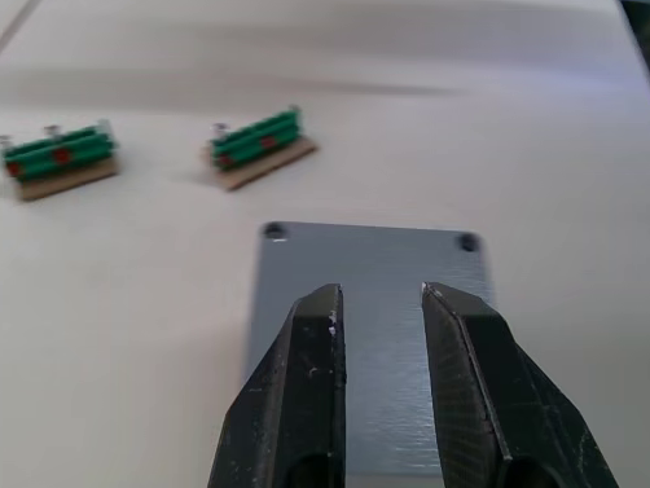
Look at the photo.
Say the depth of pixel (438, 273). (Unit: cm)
~15.5 cm
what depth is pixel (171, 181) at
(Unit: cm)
~24.7 cm
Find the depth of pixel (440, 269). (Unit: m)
~0.156 m
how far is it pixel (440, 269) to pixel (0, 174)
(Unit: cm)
~21.3 cm
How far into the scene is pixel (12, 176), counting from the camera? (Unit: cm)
~23.0 cm
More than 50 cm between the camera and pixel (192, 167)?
no
